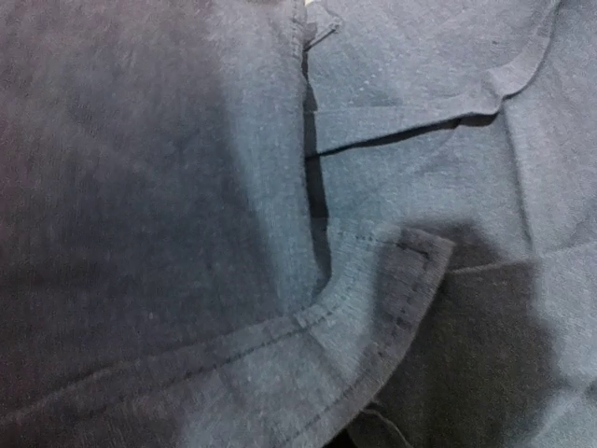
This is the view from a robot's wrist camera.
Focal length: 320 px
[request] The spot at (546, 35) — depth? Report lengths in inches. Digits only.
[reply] 3.0
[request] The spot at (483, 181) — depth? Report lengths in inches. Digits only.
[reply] 3.5
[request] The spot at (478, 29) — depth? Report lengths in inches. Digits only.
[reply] 3.5
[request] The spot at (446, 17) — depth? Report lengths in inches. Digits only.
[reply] 3.8
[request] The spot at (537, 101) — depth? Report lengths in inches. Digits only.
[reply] 3.1
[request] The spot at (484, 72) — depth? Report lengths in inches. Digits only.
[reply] 3.4
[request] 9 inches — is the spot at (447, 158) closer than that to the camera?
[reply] yes
